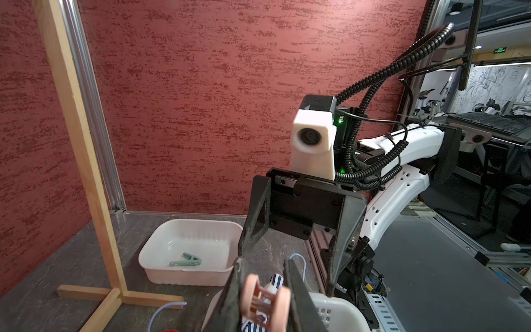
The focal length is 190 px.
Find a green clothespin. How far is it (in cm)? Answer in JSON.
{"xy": [192, 261], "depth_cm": 49.7}
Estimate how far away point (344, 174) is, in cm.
25.4
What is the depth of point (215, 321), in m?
0.061
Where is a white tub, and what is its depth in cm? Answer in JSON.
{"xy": [209, 239], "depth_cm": 57.2}
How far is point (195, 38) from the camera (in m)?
0.552
